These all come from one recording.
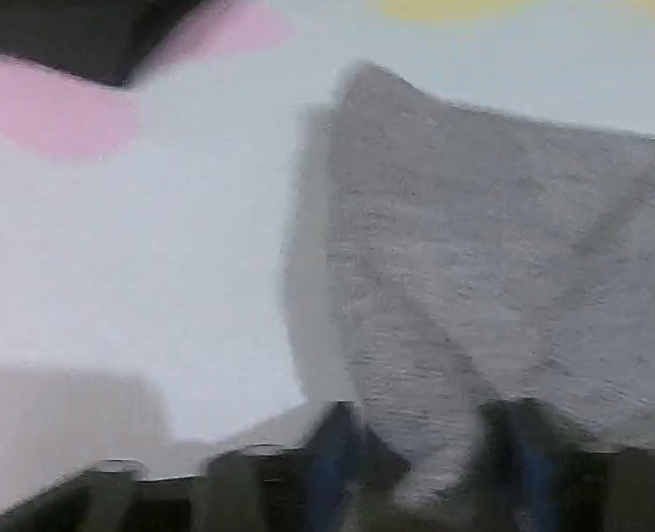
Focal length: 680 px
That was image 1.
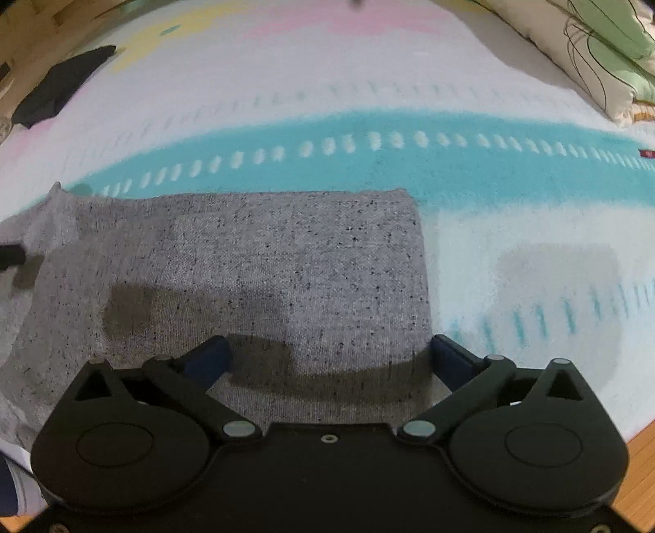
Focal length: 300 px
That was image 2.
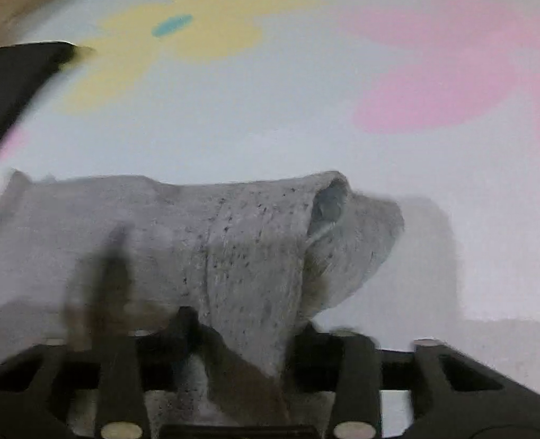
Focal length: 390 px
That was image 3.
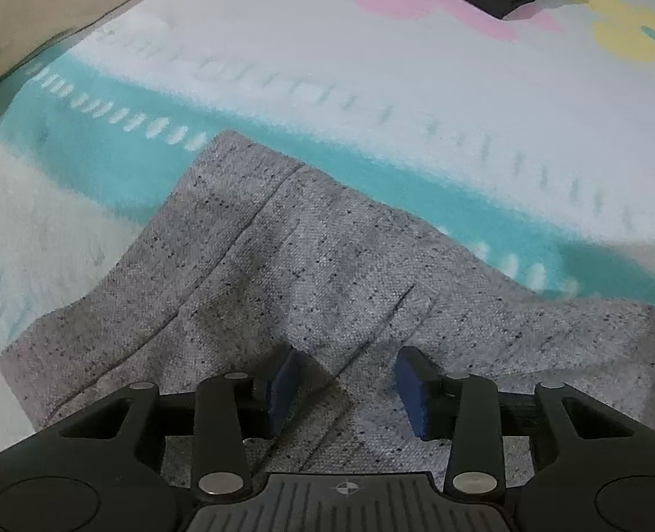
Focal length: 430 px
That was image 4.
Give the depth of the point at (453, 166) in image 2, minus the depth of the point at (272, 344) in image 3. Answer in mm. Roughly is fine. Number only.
77
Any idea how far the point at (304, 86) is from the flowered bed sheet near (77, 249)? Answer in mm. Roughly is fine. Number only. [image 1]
114
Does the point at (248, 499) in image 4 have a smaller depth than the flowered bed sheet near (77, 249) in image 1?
Yes.
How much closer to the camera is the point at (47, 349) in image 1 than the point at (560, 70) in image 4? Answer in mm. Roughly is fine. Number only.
100
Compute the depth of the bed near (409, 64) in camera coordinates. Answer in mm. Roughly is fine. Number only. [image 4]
286
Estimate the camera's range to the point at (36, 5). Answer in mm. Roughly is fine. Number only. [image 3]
711
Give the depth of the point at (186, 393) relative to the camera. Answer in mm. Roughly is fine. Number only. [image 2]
69
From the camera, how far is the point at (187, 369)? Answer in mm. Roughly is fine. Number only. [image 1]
192
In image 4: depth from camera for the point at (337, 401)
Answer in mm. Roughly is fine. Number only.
145
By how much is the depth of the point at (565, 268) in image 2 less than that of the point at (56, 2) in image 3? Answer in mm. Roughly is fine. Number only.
481
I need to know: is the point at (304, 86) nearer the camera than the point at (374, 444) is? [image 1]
No.
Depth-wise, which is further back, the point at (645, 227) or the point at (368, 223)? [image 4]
point at (645, 227)
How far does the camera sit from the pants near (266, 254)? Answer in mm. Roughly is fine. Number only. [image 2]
156
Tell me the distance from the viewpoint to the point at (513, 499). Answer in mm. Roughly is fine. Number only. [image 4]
58
